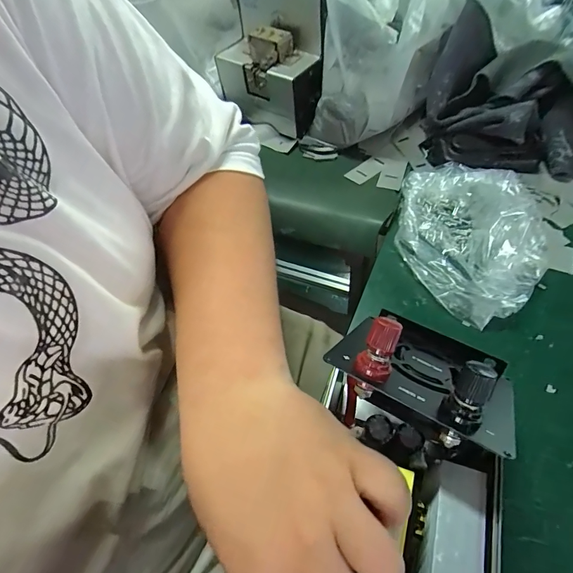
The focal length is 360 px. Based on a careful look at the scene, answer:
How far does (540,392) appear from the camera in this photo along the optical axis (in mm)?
275

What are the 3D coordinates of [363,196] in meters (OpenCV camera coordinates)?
(0.085, -0.100, 0.404)

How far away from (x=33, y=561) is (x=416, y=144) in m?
0.50

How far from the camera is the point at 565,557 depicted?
0.727ft

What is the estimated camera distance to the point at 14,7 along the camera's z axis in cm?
15.3

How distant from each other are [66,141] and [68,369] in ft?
0.40

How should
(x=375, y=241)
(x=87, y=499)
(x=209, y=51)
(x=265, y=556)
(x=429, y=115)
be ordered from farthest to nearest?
(x=209, y=51) → (x=429, y=115) → (x=375, y=241) → (x=87, y=499) → (x=265, y=556)

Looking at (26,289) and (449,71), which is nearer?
(26,289)

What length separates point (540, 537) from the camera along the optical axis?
0.748 ft

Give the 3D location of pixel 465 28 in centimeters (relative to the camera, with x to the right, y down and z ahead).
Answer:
(19.9, -28.6, 40.5)

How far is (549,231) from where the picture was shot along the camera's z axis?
0.35m

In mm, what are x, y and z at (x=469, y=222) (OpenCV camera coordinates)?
(183, -64, 364)

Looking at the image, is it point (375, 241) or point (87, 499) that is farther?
point (375, 241)

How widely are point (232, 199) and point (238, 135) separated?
56 mm

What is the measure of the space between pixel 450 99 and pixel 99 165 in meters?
0.39

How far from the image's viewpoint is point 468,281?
1.023ft

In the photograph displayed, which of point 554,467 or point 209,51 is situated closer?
point 554,467

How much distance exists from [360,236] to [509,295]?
15.0 centimetres

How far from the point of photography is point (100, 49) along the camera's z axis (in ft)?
0.62

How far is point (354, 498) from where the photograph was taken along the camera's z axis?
0.17 meters

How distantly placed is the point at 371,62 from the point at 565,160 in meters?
0.23

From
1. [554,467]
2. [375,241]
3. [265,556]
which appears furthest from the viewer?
[375,241]

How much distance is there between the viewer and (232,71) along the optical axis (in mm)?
459
